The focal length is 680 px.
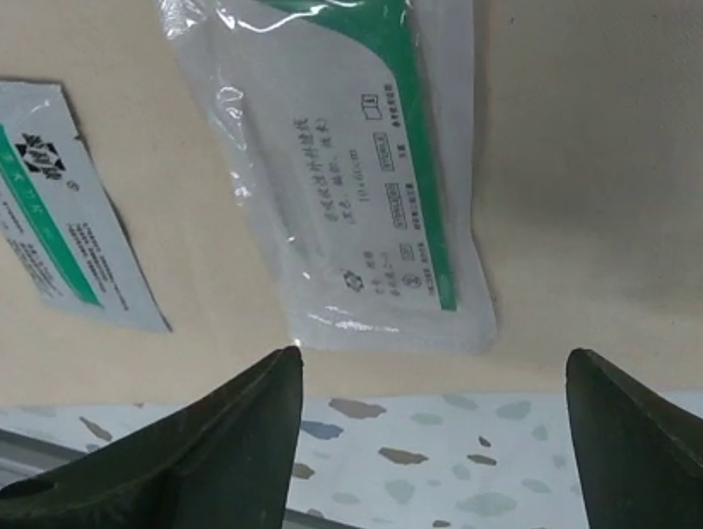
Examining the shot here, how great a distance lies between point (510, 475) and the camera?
231 millimetres

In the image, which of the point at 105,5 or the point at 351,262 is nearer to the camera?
the point at 105,5

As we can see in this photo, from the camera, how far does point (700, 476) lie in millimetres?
73

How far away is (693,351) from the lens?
0.15 meters

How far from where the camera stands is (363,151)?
141 mm

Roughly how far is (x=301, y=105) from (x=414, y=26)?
32mm

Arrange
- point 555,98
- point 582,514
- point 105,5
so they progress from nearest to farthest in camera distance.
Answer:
1. point 555,98
2. point 105,5
3. point 582,514

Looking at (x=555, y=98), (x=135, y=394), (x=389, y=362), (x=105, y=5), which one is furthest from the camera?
(x=135, y=394)

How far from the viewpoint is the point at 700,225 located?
128 mm

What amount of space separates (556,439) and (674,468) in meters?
0.13

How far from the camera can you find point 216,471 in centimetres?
9.5

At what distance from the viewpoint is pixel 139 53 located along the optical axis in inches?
5.84

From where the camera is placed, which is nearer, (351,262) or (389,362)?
(351,262)

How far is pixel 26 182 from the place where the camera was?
18.8 centimetres

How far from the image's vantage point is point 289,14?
125mm

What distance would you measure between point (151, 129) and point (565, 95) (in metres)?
0.10

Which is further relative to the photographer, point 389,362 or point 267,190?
point 389,362

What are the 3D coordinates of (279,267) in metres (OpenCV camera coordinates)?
(-0.018, 0.001, 0.181)

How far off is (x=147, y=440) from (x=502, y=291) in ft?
0.31

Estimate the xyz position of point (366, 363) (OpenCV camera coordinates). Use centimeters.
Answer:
(0.5, 3.0, 20.4)

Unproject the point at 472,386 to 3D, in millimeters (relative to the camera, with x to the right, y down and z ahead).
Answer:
(36, 36, 194)

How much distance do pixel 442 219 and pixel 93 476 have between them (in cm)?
8.8
